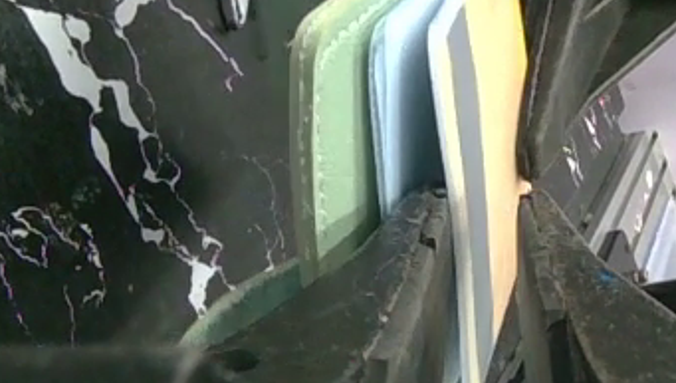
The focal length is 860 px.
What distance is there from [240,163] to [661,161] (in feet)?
1.79

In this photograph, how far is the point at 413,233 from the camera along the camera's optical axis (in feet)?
0.39

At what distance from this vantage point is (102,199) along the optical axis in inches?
9.39

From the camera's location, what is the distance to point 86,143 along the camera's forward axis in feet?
0.78

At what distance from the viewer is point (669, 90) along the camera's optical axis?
0.71 meters

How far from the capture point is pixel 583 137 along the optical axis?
58.1 cm

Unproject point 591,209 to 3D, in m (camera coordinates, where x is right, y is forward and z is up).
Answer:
(0.174, 0.574, -0.013)

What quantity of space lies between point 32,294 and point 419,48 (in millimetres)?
124

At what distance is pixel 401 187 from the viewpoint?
138 mm

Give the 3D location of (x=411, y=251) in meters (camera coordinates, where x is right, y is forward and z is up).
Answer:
(0.010, 0.110, -0.007)

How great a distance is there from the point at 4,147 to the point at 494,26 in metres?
0.12

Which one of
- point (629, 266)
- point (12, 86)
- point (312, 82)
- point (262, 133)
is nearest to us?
point (312, 82)

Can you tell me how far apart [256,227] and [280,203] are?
1.6 cm

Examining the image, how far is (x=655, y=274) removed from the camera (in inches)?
25.52

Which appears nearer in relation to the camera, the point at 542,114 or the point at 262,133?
the point at 542,114

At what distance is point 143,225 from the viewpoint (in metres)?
0.25

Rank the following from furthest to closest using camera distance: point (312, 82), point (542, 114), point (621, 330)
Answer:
point (542, 114), point (312, 82), point (621, 330)

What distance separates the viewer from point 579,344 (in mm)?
78

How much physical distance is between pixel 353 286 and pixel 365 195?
0.04 m

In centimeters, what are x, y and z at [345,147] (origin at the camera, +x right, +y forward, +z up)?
(0.2, 12.9, 0.7)

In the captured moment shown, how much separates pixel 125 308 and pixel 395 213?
12.8 cm

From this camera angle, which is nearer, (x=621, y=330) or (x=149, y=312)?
(x=621, y=330)
